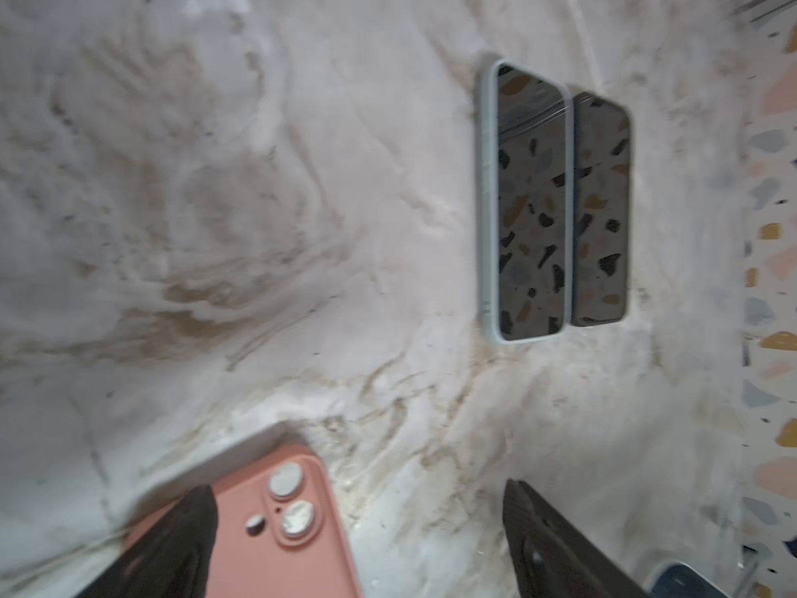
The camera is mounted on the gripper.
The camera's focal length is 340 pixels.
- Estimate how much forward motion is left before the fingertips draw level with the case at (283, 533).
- I'd say 2.8 cm.
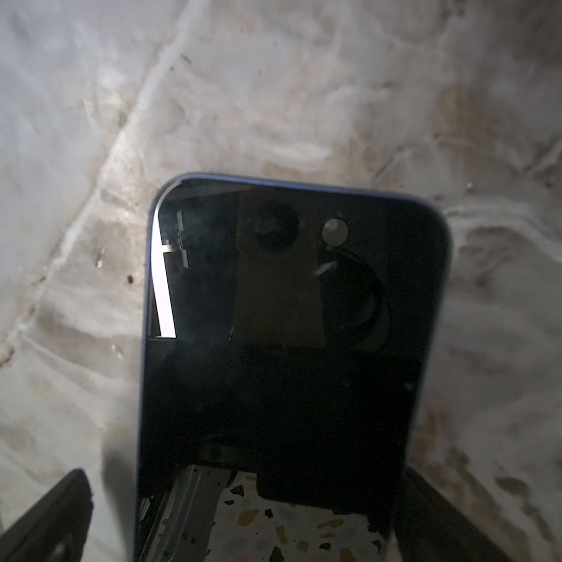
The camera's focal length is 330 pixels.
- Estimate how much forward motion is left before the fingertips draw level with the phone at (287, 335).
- I'd say 0.9 cm.
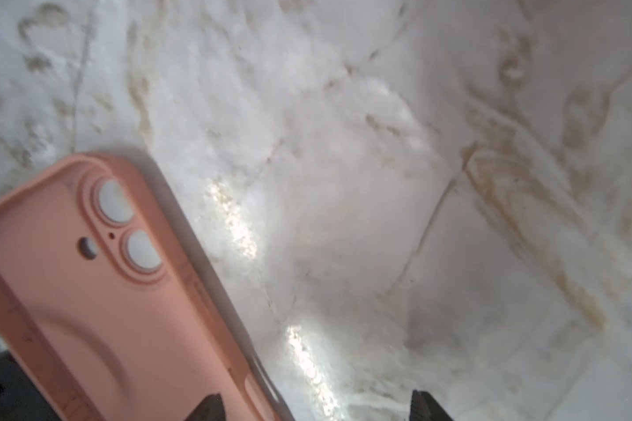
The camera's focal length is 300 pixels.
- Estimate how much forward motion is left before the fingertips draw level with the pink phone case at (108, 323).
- I'd say 2.7 cm.
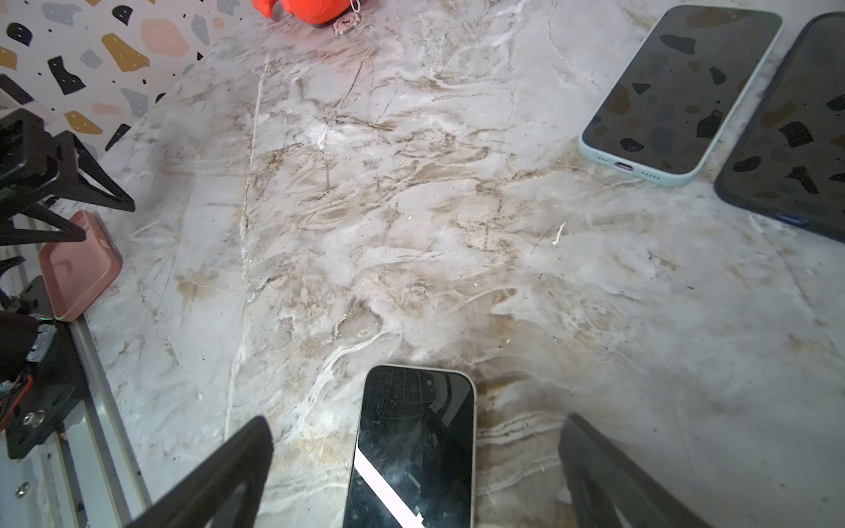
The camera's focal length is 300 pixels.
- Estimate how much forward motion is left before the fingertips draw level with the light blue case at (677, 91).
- I'd say 16.8 cm.
